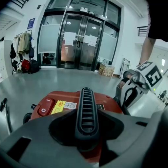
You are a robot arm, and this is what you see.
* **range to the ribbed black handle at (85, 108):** 8 cm
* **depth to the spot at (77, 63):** 211 cm
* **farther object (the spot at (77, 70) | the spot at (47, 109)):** The spot at (77, 70)
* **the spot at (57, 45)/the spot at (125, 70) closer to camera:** The spot at (57, 45)
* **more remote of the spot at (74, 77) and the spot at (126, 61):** The spot at (126, 61)
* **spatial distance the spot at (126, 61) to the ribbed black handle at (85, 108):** 312 cm
